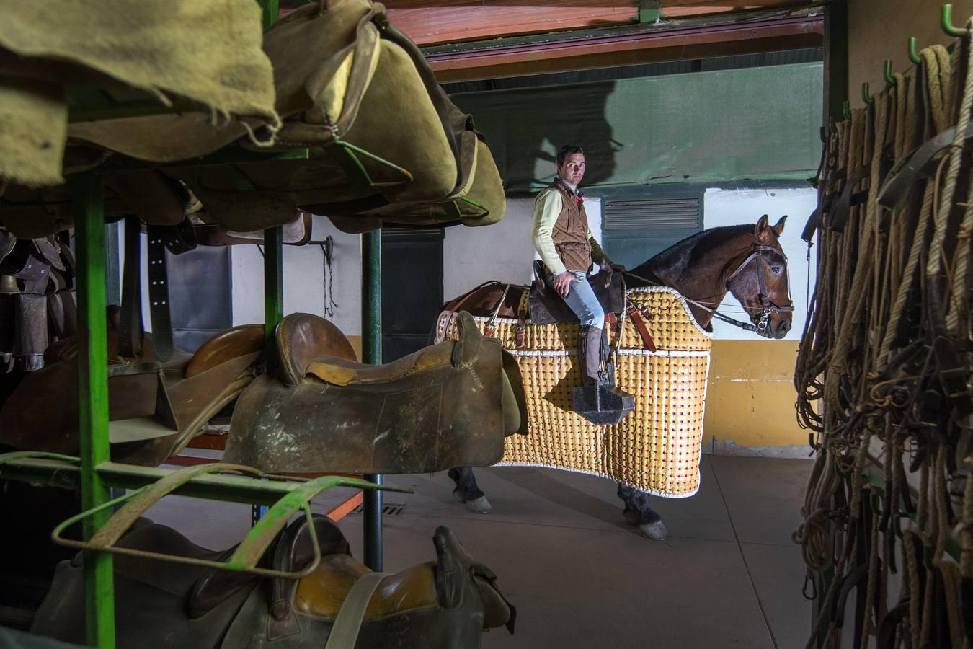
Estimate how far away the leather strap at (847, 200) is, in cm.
133.2
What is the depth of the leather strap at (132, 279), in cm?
139.5
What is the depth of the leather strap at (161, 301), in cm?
145.2
